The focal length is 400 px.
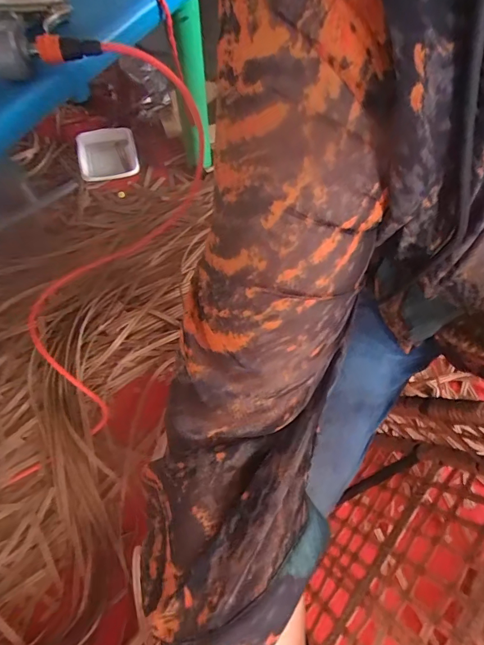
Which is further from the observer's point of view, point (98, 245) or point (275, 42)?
point (98, 245)

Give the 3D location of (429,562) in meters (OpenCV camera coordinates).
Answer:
(0.230, 0.293, 0.491)

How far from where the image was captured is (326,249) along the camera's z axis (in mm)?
168

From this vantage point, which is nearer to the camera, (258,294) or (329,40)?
(329,40)

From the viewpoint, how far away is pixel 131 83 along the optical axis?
1.05 metres

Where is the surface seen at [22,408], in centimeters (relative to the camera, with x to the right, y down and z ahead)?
(-43.2, 17.0, 79.2)

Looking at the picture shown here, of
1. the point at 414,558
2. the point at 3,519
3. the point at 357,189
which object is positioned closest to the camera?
the point at 357,189

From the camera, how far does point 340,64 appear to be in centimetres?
13.2

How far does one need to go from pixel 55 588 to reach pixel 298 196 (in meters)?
0.85

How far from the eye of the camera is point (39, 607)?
70.7 cm

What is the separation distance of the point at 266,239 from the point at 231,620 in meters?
0.17

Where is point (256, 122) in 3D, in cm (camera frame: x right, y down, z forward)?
(0.5, -7.5, 15.1)

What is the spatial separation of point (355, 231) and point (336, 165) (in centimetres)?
3.1

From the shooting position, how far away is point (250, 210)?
16.5 cm

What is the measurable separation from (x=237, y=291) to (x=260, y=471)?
92 mm

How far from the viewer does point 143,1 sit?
0.49 m

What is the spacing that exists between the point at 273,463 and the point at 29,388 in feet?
2.45

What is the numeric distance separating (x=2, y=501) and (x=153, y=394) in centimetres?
33.2

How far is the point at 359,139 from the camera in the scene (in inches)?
5.81

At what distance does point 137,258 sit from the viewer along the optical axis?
0.88 m

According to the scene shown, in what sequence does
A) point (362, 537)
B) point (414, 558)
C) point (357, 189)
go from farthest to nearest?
point (362, 537)
point (414, 558)
point (357, 189)

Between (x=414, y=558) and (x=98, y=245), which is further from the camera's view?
(x=98, y=245)

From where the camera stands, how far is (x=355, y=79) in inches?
5.31
